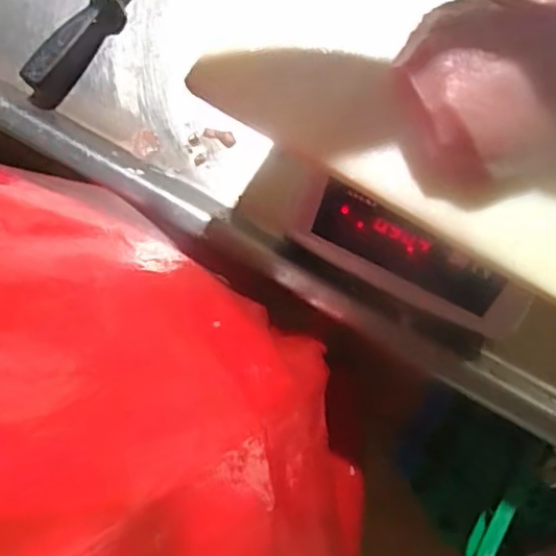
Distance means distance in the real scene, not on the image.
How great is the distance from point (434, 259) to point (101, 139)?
35.0 cm

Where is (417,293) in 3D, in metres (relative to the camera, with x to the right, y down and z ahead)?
(0.123, 0.013, 0.546)

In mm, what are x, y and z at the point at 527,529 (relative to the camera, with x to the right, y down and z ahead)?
(341, 340, 866)

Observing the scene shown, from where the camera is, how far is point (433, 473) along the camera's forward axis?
95.8cm

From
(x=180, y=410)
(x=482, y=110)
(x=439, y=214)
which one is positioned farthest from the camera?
(x=439, y=214)

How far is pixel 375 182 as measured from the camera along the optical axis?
414mm

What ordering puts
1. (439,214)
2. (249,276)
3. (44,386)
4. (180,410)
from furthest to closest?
(249,276) > (439,214) > (180,410) > (44,386)

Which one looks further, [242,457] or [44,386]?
[242,457]

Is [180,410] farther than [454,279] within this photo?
No

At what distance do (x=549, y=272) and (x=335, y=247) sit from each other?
0.659 ft

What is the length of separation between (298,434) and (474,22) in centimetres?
26.9

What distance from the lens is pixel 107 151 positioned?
24.31 inches

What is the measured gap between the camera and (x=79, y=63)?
65.1 centimetres

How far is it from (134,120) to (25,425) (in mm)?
489

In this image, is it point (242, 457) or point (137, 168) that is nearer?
point (242, 457)

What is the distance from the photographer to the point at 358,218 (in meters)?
0.521

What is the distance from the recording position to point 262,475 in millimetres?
297

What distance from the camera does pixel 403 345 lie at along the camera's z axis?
57.3 cm

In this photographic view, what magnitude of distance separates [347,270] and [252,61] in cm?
21.1

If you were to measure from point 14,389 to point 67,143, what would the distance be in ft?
1.486

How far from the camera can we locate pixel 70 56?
2.123 feet

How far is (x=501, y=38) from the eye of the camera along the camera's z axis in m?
0.365

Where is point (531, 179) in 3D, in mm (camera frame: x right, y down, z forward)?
(166, -64, 393)
